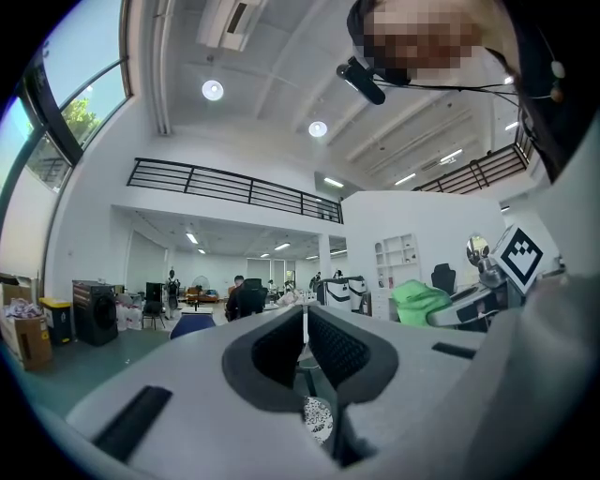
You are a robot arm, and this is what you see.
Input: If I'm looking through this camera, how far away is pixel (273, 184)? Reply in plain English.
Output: Estimated at 359cm.
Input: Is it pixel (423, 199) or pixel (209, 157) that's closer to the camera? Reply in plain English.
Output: pixel (423, 199)
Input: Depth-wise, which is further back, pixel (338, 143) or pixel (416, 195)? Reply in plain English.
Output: Pixel (338, 143) is deeper.
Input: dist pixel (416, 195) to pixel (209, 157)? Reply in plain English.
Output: Straight line: 500cm.
